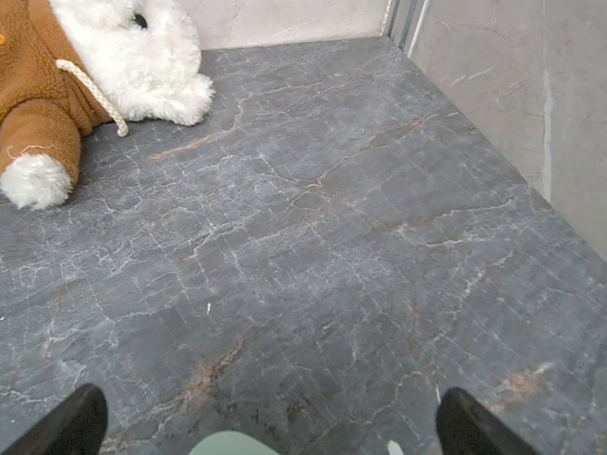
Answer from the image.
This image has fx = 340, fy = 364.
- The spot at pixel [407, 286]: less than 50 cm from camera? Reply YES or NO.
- YES.
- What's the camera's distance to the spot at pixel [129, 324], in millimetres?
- 186 mm.
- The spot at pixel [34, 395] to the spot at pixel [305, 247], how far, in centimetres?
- 16.2 cm.
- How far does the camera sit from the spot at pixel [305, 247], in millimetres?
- 230 mm.
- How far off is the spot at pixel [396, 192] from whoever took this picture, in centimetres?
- 26.9 cm.
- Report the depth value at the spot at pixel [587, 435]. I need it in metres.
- 0.183 m.
